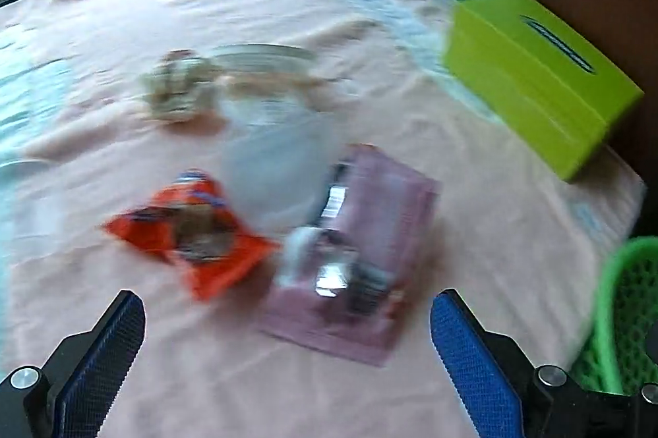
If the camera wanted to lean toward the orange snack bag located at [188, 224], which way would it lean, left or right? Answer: left
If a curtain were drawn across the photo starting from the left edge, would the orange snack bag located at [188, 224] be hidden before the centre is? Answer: yes
